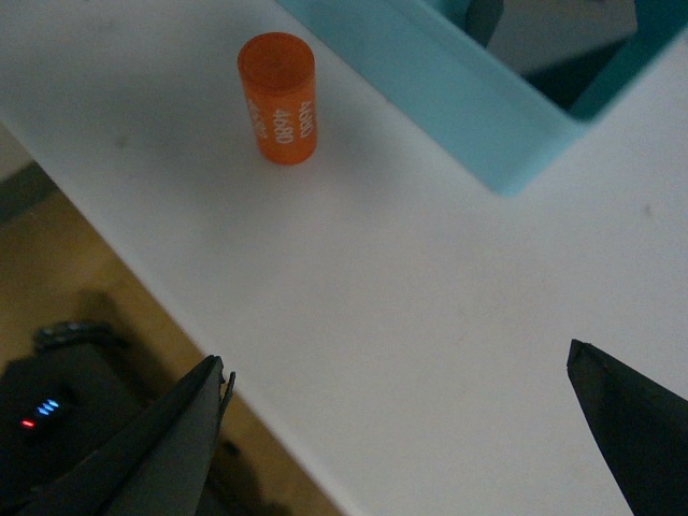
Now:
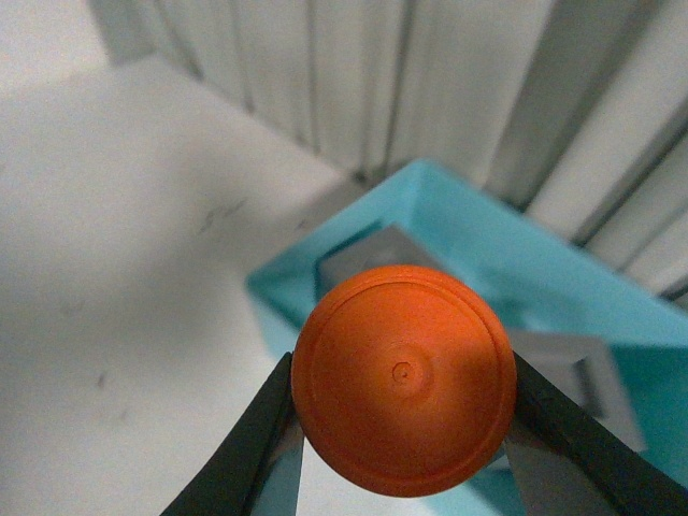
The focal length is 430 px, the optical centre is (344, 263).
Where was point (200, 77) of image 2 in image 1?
out of view
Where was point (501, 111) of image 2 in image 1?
out of view
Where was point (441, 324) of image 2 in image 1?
moved
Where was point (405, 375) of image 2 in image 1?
moved
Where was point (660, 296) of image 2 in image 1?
out of view
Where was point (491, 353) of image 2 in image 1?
on the gripper
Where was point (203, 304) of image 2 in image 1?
out of view
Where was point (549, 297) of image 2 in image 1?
out of view
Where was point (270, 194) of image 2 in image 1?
out of view
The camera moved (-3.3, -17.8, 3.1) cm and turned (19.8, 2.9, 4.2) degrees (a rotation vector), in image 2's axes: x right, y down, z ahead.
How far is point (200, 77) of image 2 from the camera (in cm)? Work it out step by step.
Match in image 1: out of view, so can't triangulate
Estimated depth ≈ 67.8 cm
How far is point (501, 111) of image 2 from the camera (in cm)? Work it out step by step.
Match in image 1: out of view, so can't triangulate
Estimated depth ≈ 37.2 cm
